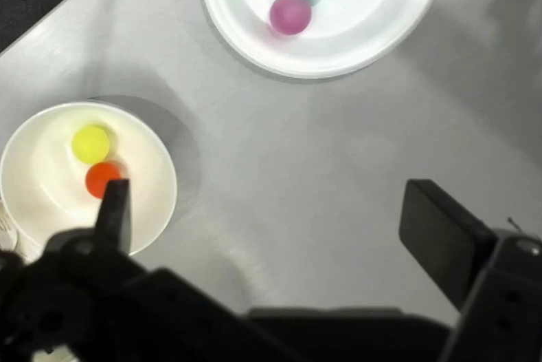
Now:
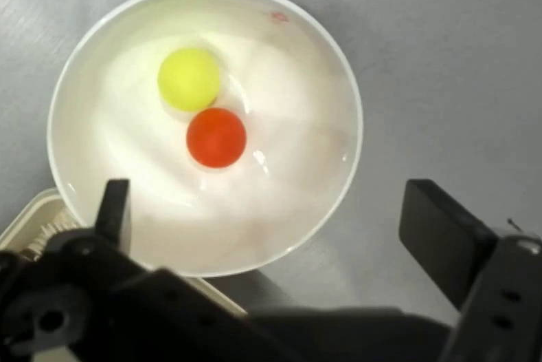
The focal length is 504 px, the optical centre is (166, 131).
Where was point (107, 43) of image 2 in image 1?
[42, 121]
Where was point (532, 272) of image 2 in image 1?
on the gripper
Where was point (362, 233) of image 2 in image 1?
[192, 250]
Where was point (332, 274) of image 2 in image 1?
hidden
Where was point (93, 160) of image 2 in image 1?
[26, 182]
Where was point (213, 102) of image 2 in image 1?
[104, 158]
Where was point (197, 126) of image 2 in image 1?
[91, 172]
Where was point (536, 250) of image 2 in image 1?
on the gripper
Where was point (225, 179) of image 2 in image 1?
hidden
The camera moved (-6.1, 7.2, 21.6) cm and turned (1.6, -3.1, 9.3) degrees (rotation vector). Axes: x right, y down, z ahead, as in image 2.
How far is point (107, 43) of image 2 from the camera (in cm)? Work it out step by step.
In image 1: (42, 121)
Lens distortion: small
With the camera's turn undone = (42, 121) rotated by (-1.6, 3.1, -9.3) degrees = (72, 153)
Disparity in y = 153 - 43 = 110 px
Pixels from centre = 153 - 131 = 22 px
Depth = (focal length * move down - pixels from centre * move ahead) / disparity = (504 * 7.2 - 22 * 21.6) / 110 = (3628.8 - 475.2) / 110 = 3153.6 / 110 = 28.7 cm
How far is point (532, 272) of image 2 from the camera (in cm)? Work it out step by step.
In image 1: it moves with the camera, so can't triangulate
Depth by eye ≈ 10.3 cm
